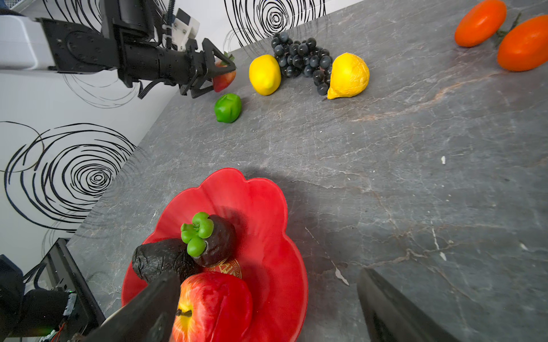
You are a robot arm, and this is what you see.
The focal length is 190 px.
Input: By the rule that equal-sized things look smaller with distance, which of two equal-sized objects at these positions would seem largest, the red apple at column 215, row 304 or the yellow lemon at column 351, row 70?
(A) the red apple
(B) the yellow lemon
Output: A
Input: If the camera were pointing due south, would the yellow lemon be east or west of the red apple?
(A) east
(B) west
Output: B
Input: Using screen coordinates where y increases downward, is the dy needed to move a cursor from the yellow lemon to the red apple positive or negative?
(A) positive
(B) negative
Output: A
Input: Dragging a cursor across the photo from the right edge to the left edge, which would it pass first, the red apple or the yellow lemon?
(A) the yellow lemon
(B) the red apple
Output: A
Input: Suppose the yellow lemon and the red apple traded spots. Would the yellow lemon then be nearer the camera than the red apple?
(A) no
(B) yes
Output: B
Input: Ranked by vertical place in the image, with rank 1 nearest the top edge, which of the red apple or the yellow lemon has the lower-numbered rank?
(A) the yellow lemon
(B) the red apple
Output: A
